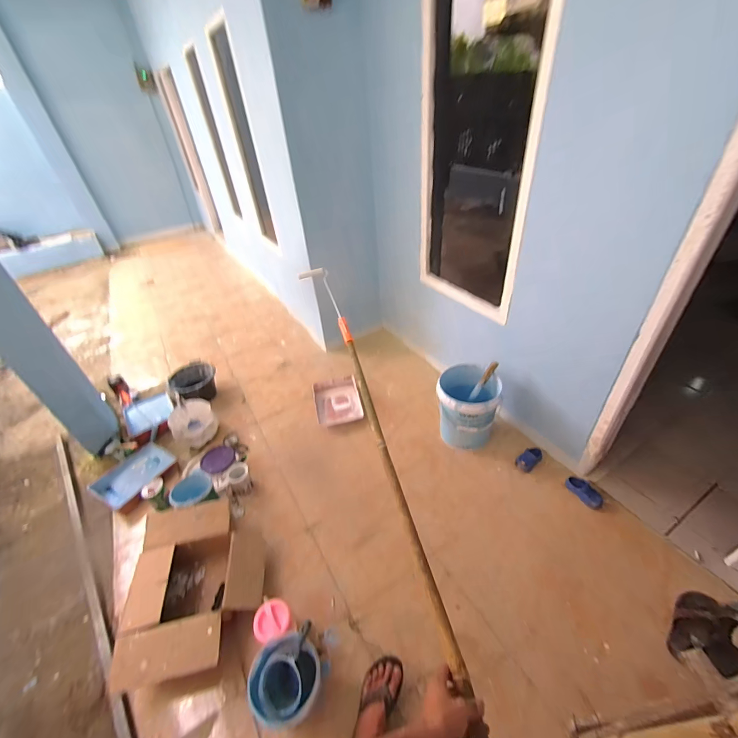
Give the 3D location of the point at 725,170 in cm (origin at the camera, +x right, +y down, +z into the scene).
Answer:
(90.6, -50.5, 88.6)

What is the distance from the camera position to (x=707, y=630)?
1174 mm

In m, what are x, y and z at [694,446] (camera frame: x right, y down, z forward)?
(1.688, 0.400, 1.807)

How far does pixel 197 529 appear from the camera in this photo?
150.7cm

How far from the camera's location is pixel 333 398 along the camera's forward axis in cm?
227.4

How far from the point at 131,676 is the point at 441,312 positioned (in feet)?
7.903

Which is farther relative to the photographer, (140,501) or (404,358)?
(404,358)

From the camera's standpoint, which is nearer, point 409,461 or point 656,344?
point 656,344

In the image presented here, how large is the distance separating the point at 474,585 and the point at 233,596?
922 mm

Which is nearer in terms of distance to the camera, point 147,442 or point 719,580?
point 719,580

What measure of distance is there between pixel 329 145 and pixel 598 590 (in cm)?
260.3

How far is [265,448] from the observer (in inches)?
81.08

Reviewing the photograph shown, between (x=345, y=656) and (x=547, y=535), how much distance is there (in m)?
0.948

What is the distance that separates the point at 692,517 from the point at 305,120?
8.856 ft

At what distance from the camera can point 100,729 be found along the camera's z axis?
1.171 metres

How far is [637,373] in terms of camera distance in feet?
4.235

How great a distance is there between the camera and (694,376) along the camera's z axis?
180.6 centimetres

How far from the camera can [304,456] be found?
1.964 m

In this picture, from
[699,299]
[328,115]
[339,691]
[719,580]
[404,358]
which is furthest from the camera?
[404,358]

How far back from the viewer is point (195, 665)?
1.149 meters

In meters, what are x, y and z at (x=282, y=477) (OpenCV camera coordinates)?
(-0.465, 0.586, 1.885)

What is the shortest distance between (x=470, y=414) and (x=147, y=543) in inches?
59.01

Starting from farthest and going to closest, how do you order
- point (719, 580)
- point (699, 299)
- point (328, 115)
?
point (328, 115) > point (699, 299) > point (719, 580)
